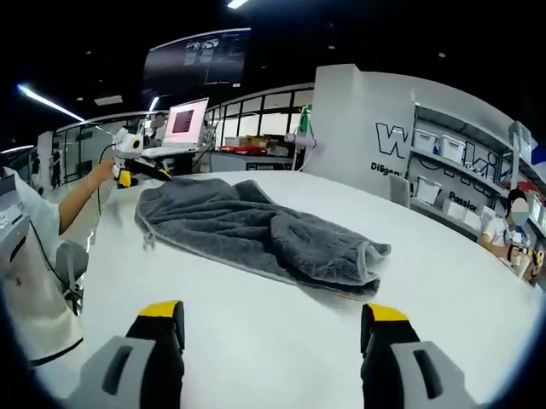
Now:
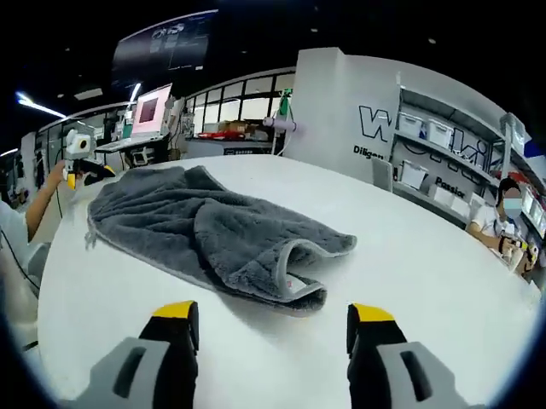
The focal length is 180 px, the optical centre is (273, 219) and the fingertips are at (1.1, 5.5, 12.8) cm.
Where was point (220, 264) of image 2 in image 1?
[306, 262]
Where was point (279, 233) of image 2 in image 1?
[333, 242]
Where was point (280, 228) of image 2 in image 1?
[333, 238]
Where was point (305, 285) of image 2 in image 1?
[368, 275]
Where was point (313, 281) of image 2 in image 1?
[372, 273]
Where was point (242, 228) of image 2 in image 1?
[308, 237]
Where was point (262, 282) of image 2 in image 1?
[349, 271]
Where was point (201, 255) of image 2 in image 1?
[281, 256]
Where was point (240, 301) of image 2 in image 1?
[318, 291]
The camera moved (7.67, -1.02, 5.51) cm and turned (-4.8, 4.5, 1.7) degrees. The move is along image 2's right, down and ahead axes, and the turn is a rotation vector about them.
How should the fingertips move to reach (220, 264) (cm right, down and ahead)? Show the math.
Match in image 1: (306, 262)
Lens distortion: small
Without the rotation = (306, 262) rotated by (4.8, -4.5, -1.7) degrees = (292, 245)
Disparity in x = 292 − 220 = 72 px
Pixels from centre = 292 − 273 = 19 px
Depth = (focal length × move right − pixels from centre × move ahead) / disparity = (180 × 7.67 − 19 × 5.51) / 72 = (1380.6 − 104.69) / 72 = 1275.91 / 72 = 17.7 cm
Right of the camera ≈ -5.5 cm
Down from the camera ≈ 4.7 cm
From the fingertips = (right, down, depth) − fingertips = (-5.5, 4.7, 17.7) − (1.1, 5.5, 12.8) = (-6.6, -0.8, 4.9) cm
Would closing now pinch that exact spot? no
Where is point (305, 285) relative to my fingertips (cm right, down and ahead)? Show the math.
Match in image 1: (368, 275)
Lens distortion: too large to triangulate
Estimated depth ≈ 16.0 cm
Right of the camera ≈ 3.0 cm
Down from the camera ≈ 6.2 cm
From the fingertips = (right, down, depth) − fingertips = (3.0, 6.2, 16.0) − (1.1, 5.5, 12.8) = (1.9, 0.7, 3.2) cm
Would closing now pinch that exact spot? no
